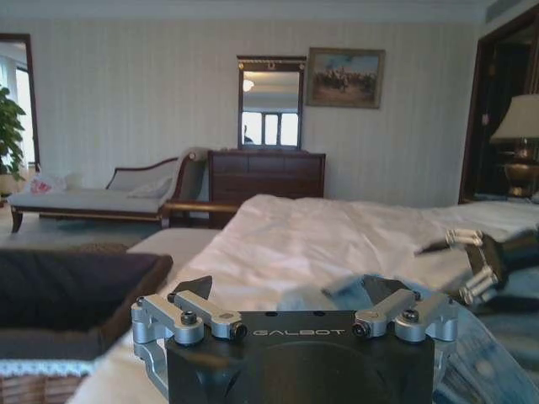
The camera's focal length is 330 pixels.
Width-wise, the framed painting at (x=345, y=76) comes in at 78.8 centimeters.
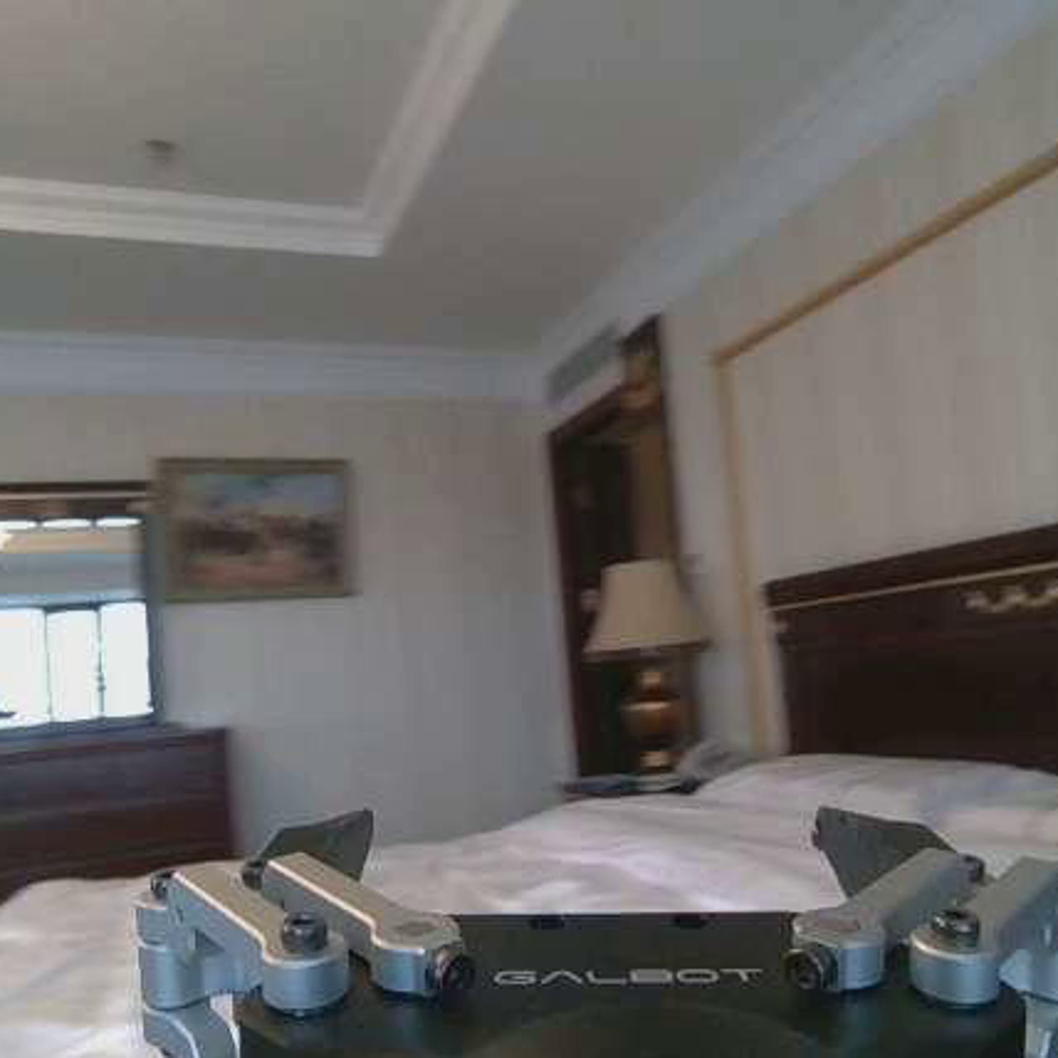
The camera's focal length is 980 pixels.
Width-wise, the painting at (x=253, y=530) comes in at 76.8 centimeters.
